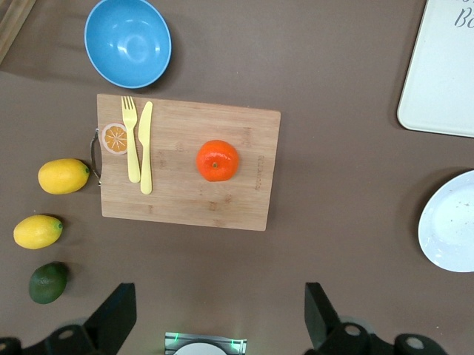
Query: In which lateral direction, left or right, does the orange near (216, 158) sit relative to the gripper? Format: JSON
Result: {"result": "left"}
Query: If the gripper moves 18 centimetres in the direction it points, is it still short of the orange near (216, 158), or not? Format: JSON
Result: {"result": true}
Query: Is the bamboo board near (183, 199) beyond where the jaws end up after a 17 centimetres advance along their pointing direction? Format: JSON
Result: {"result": true}
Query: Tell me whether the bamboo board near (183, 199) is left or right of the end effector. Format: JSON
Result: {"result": "left"}
